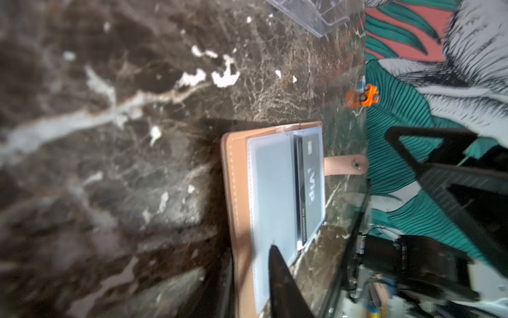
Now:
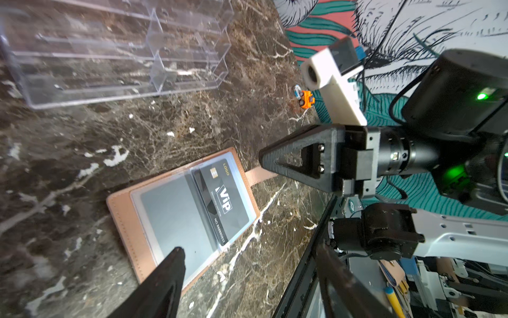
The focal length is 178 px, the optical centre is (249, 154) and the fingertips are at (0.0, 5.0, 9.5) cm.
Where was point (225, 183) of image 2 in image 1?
[315, 165]
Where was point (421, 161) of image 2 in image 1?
out of view
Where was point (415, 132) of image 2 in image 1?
out of view
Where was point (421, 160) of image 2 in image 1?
out of view
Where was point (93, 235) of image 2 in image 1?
[183, 195]
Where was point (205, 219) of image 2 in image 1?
[296, 206]
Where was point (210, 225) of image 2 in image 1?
[298, 216]
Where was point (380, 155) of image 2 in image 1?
out of view
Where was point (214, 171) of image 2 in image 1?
[310, 146]
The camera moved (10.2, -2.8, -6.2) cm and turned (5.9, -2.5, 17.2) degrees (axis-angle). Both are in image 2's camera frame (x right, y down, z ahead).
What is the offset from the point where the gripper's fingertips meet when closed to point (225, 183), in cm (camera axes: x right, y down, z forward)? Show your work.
Same point in image 1: (315, 165)
Lens distortion: small
Without the rotation = (315, 165) rotated by (-5.9, 2.5, -17.2) degrees = (327, 162)
Parallax in x = 327 − 225 = 102 px
Pixels from centre = 327 − 249 = 78 px
Depth = (focal length × move right − pixels from centre × move ahead) / parallax = (178 × 10.2 − 78 × (-6.2)) / 102 = (1815.6 − (-483.6)) / 102 = 2299.2 / 102 = 22.5 cm
Right of the camera ≈ -3.0 cm
Down from the camera ≈ 3.4 cm
From the fingertips = (right, down, depth) − fingertips = (-3.0, 3.4, 22.5) − (0.0, 5.0, 9.5) = (-3.0, -1.6, 13.0) cm
Between the fingers? no
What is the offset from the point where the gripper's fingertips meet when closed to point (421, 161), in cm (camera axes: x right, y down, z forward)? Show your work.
Same point in image 1: out of view, so can't triangulate
Depth by eye ≈ 19.4 cm
Right of the camera = (x − centre x) × depth / focal length = (421 − 249) × 19.4 / 178 = 18.7 cm
Down from the camera = (y − centre y) × depth / focal length = (161 − 154) × 19.4 / 178 = 0.8 cm
From the fingertips = (right, down, depth) − fingertips = (18.7, 0.8, 19.4) − (0.0, 5.0, 9.5) = (18.7, -4.2, 9.9) cm
Between the fingers? no
